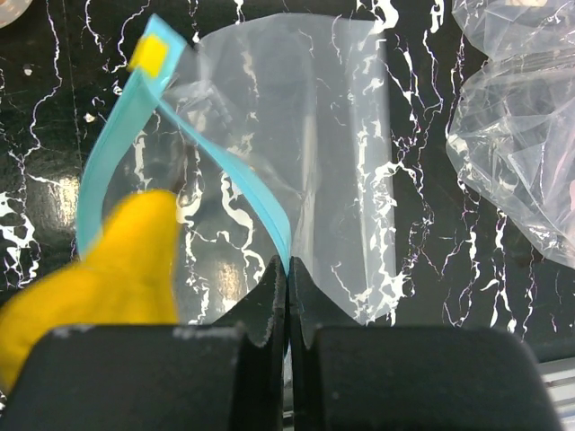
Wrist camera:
Operator: How far away from the viewer does the spot at (556, 54) sit?
A: 0.603 m
B: 1.310 m
C: 2.844 m
D: 0.278 m
Robot: D
Operator: Farther one, the spot at (393, 392) or the spot at (184, 49)?
A: the spot at (184, 49)
B: the spot at (393, 392)
Robot: A
Operator: The spot at (154, 177): less than 0.57 m from camera?
A: No
B: Yes
Robot: B
